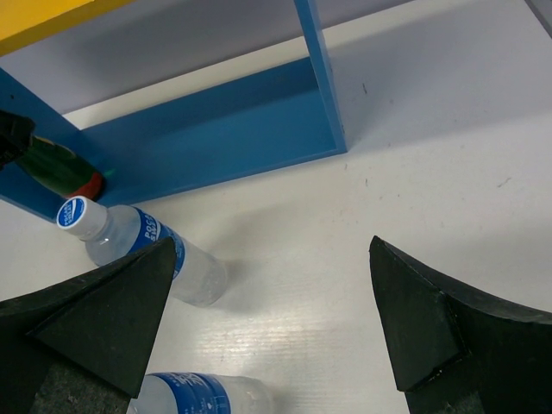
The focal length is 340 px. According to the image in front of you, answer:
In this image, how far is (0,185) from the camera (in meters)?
0.490

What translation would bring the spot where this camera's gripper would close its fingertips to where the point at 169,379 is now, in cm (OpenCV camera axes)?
(-7.0, 9.9, 7.6)

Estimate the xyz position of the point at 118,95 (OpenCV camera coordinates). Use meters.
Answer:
(-0.332, -0.222, 0.681)

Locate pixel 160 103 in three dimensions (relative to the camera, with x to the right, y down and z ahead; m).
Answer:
(-0.222, -0.185, 0.615)

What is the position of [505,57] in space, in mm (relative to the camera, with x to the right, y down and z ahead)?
(295, -195, 443)

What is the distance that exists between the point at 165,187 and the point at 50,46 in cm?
34.5

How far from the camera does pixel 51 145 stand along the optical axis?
0.475m

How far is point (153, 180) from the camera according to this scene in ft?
1.742

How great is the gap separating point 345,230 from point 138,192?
0.330 metres

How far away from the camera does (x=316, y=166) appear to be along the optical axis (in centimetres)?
45.7

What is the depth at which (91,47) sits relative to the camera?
1.931ft

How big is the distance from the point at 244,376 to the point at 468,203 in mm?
309

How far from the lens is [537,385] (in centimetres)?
5.5

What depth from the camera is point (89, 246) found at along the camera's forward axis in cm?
27.9

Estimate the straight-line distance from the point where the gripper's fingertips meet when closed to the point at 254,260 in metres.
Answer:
0.279

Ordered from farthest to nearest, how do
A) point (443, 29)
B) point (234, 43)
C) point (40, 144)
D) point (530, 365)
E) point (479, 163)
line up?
1. point (234, 43)
2. point (443, 29)
3. point (40, 144)
4. point (479, 163)
5. point (530, 365)

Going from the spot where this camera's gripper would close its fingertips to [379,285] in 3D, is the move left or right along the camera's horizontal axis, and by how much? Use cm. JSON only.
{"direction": "right", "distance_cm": 4.4}

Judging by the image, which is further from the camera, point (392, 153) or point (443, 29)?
point (443, 29)

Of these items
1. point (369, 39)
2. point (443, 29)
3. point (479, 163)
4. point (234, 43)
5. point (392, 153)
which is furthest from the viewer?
point (234, 43)

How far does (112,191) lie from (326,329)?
15.98 inches

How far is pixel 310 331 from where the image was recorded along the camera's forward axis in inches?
14.29

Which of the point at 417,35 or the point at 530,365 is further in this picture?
the point at 417,35

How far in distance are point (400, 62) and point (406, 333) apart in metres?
0.482

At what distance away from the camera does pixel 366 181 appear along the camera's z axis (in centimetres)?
42.4

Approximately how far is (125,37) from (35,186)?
0.291 m

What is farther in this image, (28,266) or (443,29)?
(28,266)

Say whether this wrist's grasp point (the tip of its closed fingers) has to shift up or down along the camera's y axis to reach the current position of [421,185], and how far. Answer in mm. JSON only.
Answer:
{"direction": "up", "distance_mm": 42}
